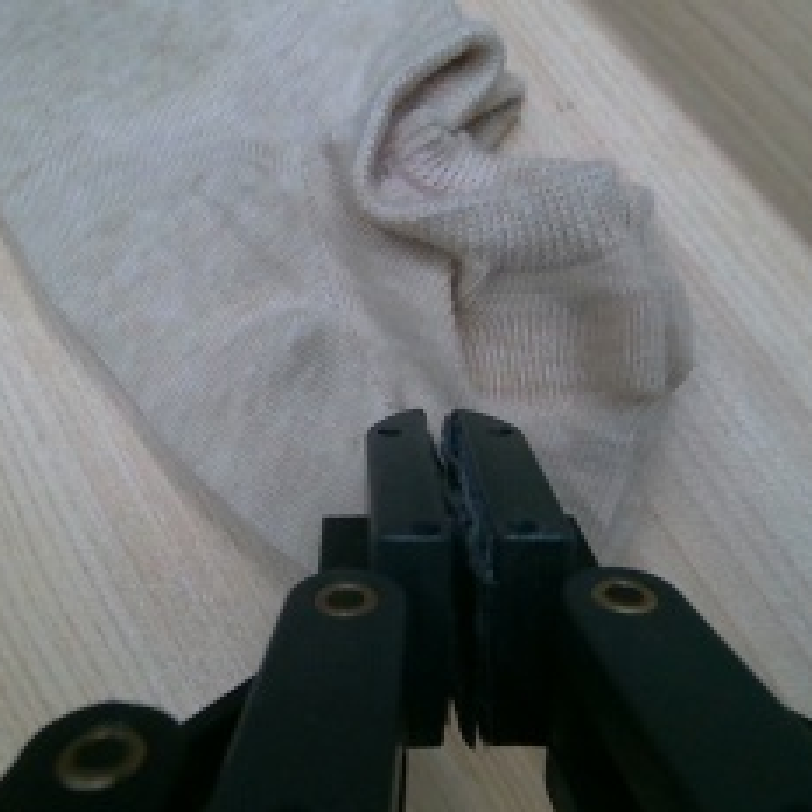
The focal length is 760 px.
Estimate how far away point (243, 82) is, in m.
0.14
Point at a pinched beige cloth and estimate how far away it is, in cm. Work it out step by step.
Location: (320, 271)
Endpoints: (40, 283), (673, 283)
Size in pixels = 673 - 40 = 633 px
Actual size ≈ 10.7 cm
Distance = focal length * actual size / size in pixels = 760 * 10.7 / 633 = 12.8 cm
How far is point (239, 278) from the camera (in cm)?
13.2
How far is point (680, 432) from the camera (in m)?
0.12
